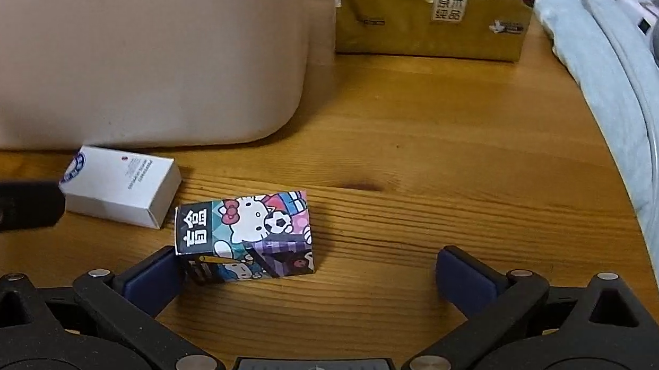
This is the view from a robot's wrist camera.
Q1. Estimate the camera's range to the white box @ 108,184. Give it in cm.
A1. 16.4 cm

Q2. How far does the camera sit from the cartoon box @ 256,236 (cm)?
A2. 13.6 cm

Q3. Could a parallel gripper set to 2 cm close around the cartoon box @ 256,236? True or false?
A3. False

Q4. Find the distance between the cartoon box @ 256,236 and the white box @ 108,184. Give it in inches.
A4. 3.2 in

